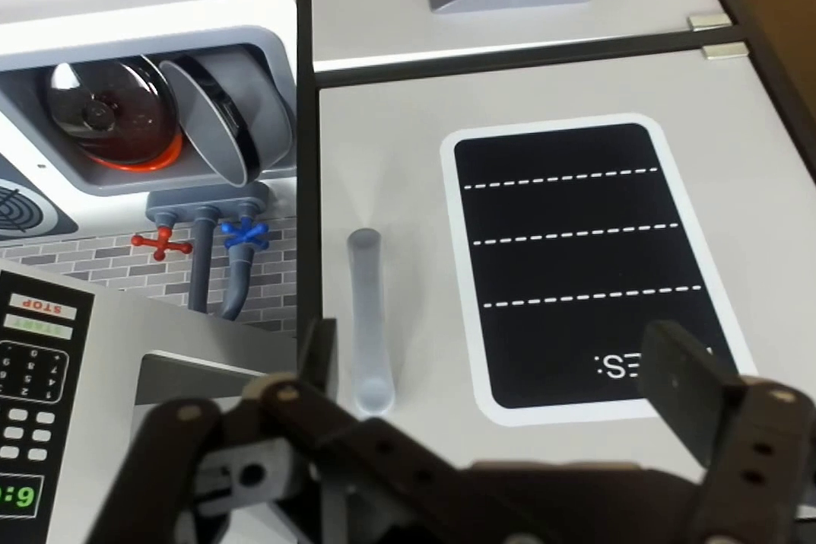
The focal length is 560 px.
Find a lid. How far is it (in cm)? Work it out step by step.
Pixel: (109, 96)
Endpoints: (52, 118), (175, 106)
Apparent size = √((175 - 52)² + (118 - 106)²) = 124 px
True size ≈ 11.4 cm
Depth = focal length × true size / apparent size = 560 × 11.4 / 124 = 51.5 cm
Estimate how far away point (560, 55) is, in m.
0.36
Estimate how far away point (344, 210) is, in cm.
32.5
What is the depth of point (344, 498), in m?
0.10
